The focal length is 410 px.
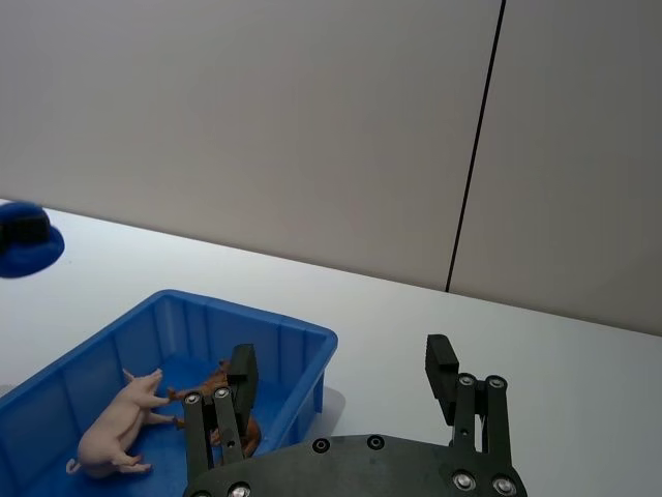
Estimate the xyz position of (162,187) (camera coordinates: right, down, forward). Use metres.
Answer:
(-0.258, -0.095, 0.631)

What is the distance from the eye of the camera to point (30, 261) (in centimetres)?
25.6

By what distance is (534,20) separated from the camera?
404mm

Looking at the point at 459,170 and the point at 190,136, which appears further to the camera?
the point at 190,136

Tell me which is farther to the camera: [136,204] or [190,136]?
[136,204]

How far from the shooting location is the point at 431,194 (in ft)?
1.669

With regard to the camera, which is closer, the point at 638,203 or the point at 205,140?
the point at 638,203

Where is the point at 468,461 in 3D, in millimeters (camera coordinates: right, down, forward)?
(35, 54, 103)

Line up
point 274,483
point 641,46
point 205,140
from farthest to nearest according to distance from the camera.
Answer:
point 205,140 → point 641,46 → point 274,483

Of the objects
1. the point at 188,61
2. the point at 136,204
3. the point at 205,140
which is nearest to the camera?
the point at 188,61

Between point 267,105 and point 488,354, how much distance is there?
15.78 inches

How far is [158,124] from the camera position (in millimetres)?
586

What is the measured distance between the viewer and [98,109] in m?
0.606

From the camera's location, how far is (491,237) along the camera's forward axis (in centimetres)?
50.5

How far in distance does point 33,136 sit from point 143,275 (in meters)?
0.348

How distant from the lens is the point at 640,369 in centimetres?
41.4

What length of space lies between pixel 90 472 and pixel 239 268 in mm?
325

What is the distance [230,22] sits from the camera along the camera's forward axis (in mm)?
499

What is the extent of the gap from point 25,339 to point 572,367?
57.1cm

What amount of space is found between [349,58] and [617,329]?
0.446m

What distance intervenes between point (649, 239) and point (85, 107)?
0.768 m

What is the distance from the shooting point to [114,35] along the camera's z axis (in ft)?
1.801

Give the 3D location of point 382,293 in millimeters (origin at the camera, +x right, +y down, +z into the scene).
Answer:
(69, 57, 528)
